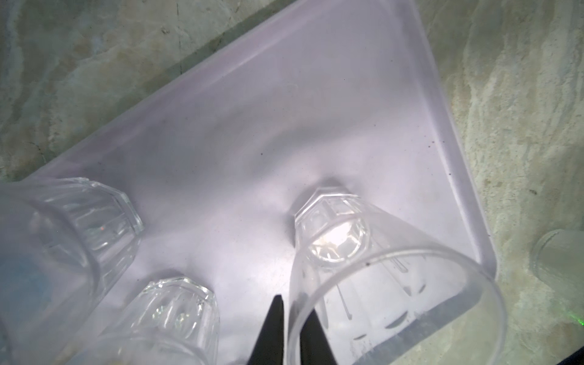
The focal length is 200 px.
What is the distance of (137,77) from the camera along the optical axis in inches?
5.15

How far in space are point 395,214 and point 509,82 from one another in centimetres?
13.4

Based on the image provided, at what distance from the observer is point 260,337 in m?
0.069

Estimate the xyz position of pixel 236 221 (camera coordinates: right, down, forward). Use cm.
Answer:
(-3.8, 2.4, 15.4)

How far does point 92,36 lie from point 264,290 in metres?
0.196

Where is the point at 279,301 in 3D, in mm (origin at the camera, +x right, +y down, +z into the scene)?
(-4, 46, 89)

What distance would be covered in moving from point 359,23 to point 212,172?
5.44 inches

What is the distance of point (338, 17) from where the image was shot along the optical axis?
136mm

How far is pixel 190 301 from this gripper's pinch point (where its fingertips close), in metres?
0.082

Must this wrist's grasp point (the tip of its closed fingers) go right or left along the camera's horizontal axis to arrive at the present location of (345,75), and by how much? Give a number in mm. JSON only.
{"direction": "right", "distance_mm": 41}

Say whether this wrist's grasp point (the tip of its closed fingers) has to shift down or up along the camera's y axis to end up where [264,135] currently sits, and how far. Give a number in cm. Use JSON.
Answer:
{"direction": "up", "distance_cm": 8.5}

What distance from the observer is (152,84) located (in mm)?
133

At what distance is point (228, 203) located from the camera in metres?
0.150

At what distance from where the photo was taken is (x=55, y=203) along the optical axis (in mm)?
93

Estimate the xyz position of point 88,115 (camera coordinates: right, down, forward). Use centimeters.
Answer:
(-12.7, -4.3, 13.1)

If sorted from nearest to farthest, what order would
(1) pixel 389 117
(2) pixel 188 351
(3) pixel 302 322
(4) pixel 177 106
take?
(3) pixel 302 322
(2) pixel 188 351
(4) pixel 177 106
(1) pixel 389 117

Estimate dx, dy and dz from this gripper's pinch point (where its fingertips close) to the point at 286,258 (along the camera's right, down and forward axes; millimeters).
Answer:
(-1, 2, 70)

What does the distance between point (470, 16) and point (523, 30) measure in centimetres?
4.8

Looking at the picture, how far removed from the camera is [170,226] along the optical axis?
14.8 centimetres

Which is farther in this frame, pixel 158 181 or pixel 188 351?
pixel 158 181

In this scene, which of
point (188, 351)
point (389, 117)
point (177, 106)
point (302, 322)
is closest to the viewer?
point (302, 322)

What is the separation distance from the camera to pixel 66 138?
13.2 centimetres

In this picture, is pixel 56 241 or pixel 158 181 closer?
pixel 56 241

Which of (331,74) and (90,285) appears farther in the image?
(331,74)

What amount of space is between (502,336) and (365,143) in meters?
0.245

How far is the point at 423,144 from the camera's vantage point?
0.162 m

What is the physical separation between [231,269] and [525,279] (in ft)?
0.949
